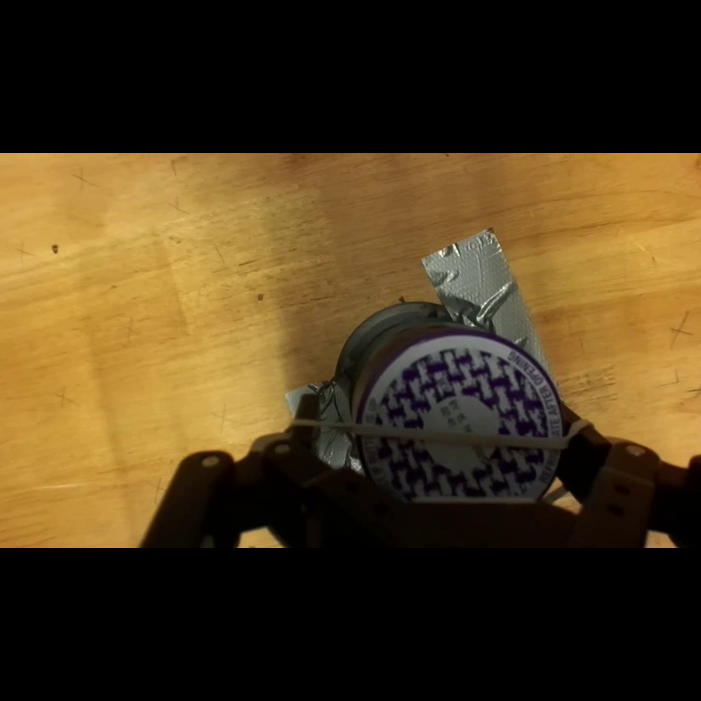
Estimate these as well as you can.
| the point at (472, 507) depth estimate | 3.7 inches |
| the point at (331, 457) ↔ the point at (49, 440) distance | 7.7 inches |
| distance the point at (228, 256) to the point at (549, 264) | 8.0 inches |
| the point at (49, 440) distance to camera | 10.9 inches |
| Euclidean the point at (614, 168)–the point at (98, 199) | 12.9 inches |
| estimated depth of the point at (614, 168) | 9.6 inches |
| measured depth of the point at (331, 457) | 10.4 inches |
